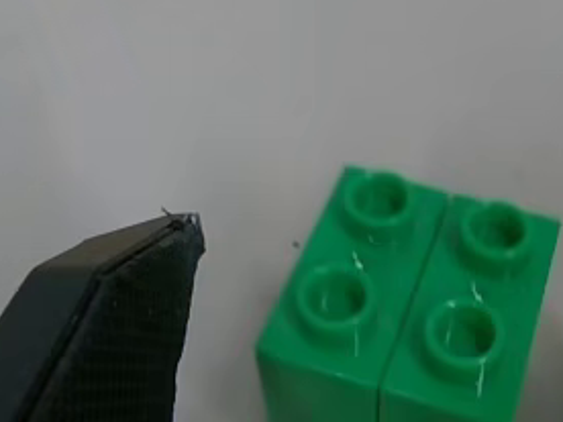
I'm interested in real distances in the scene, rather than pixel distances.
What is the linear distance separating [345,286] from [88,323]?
3.9 centimetres

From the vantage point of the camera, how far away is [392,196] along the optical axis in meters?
0.111

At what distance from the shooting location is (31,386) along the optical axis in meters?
0.066

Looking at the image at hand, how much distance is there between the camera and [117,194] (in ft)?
0.520

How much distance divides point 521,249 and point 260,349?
0.035 meters

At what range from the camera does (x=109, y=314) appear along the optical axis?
2.98 inches

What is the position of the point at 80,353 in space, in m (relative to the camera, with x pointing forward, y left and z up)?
(0.070, 0.016, -0.012)

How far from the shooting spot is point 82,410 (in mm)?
70

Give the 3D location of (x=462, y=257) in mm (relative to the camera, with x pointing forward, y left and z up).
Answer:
(103, -24, -6)

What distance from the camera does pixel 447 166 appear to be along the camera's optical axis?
0.155m

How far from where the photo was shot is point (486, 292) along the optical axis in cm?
10.1

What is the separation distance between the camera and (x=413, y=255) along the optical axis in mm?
106

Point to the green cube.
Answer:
[404, 347]
